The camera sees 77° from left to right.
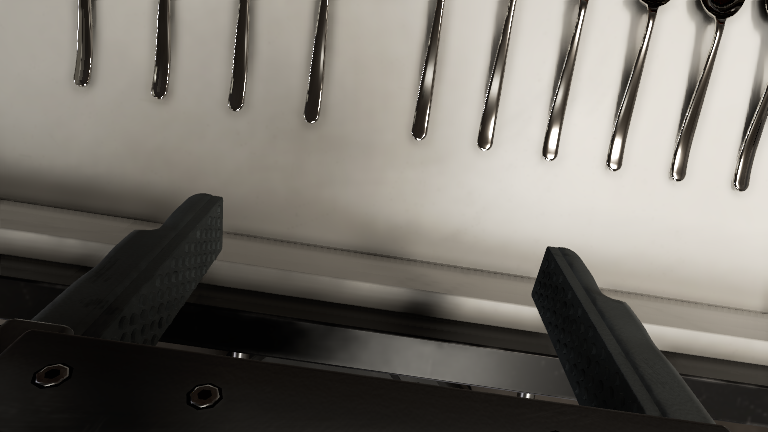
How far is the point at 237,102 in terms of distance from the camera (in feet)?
0.938

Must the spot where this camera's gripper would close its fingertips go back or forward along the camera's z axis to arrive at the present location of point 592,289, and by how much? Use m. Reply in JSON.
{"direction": "back", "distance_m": 0.026}

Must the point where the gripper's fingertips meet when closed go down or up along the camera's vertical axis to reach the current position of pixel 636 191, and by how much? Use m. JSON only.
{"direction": "up", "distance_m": 0.026}

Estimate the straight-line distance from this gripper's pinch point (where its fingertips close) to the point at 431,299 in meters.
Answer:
0.072

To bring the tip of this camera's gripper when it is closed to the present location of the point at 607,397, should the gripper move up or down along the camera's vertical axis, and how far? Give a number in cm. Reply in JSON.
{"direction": "down", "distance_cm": 3.0}

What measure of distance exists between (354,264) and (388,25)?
142 mm

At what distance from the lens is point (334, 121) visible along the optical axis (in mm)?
291

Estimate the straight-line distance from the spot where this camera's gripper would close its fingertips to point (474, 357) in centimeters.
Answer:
6.9

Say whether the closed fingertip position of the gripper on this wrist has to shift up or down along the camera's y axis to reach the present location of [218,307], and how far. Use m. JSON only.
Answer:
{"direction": "down", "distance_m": 0.026}

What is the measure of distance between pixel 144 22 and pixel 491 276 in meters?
0.252

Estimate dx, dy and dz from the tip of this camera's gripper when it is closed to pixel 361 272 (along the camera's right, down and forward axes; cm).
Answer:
(-1.1, 1.8, 8.0)

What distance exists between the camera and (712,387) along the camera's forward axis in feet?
0.660

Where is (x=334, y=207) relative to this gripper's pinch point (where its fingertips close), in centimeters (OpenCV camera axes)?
(-3.0, -1.6, 13.2)

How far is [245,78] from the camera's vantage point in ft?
0.936

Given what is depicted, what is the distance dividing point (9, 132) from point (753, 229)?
1.494 ft

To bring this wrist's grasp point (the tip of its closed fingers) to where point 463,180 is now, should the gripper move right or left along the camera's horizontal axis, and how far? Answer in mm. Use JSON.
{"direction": "right", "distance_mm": 49}

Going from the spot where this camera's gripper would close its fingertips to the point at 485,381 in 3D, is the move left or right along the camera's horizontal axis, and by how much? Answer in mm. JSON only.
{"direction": "right", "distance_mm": 42}

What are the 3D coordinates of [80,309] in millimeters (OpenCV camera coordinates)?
(-61, 19, 97)

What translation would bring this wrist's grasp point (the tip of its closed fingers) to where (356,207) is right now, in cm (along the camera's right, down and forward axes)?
(-1.6, -1.6, 13.2)

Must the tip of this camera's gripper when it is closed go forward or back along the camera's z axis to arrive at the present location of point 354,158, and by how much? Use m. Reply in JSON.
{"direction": "forward", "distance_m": 0.130}
